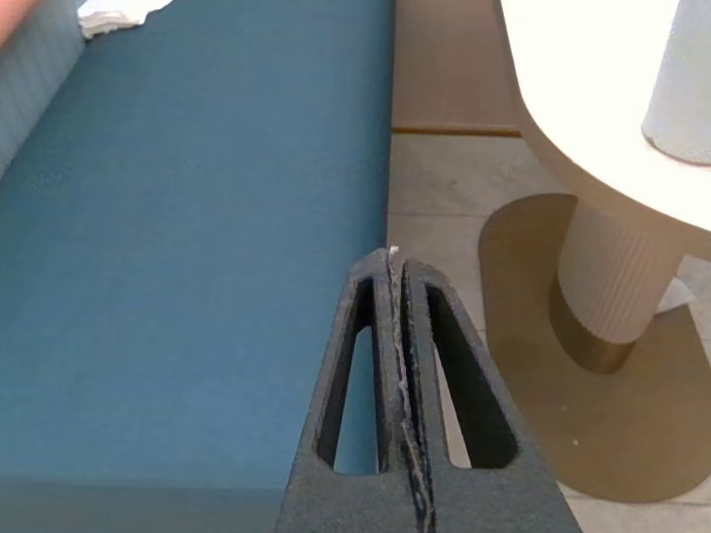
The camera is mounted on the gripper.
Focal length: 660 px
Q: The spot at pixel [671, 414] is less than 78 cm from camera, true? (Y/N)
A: N
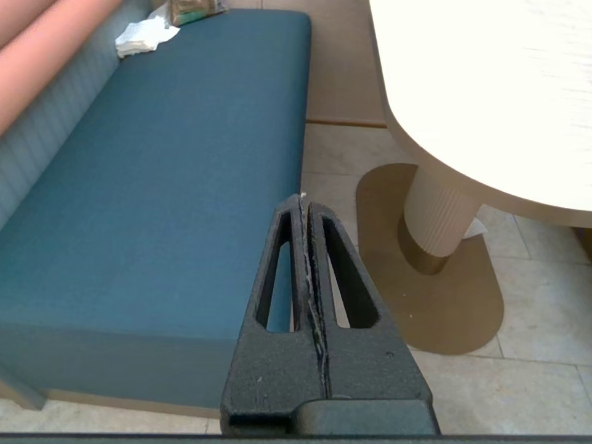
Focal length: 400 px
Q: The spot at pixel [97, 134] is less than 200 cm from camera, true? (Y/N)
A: Y
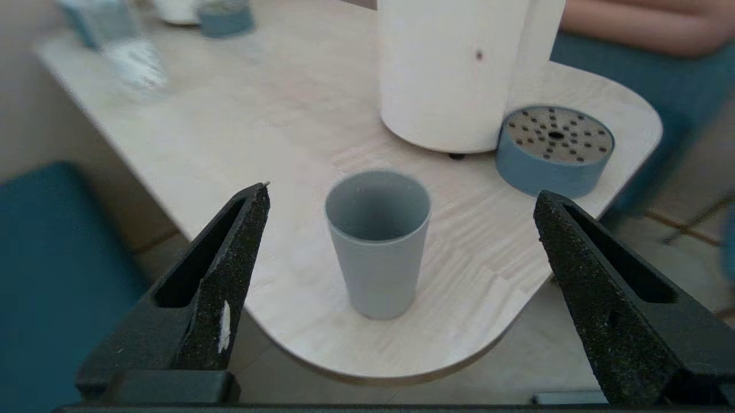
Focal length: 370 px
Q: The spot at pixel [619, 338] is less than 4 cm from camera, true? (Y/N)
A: N
